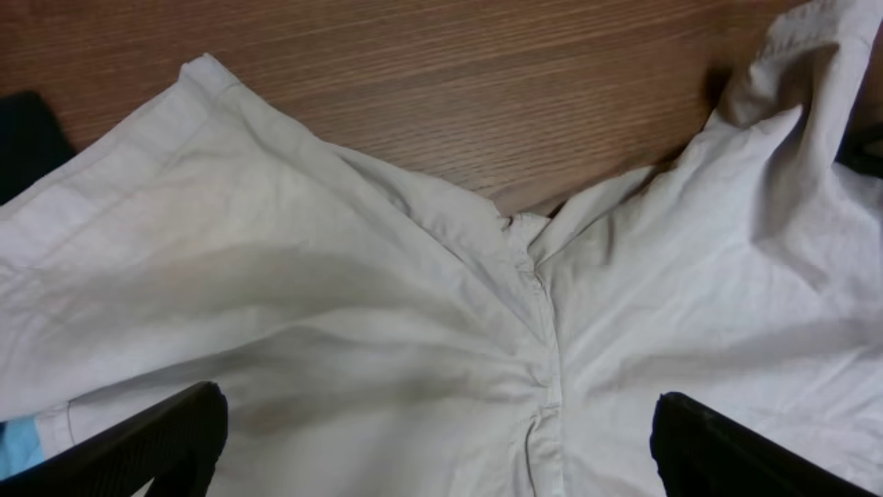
Imagine wiping the image blank with a sideways stroke beginning at the right border. Does the black garment at [35, 147] vanish ahead of the centre point?
a: yes
b: no
b: no
Should a centred tool travel towards or away from the right side of the frame to grab the black garment at [35, 147]?
a: towards
b: away from
b: away from
